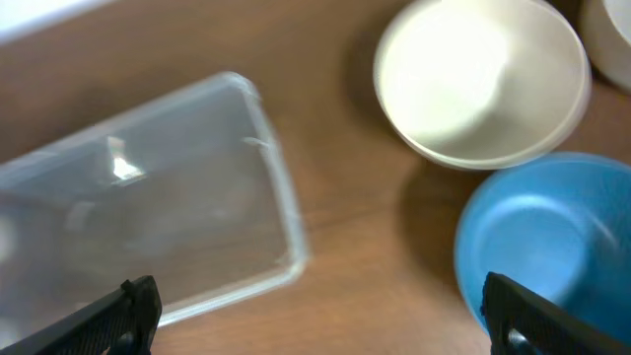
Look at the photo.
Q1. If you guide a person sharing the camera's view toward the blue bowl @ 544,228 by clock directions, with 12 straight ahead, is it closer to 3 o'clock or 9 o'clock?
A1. 3 o'clock

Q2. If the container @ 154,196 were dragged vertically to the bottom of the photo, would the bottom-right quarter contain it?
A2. no

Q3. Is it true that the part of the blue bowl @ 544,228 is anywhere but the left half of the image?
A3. yes

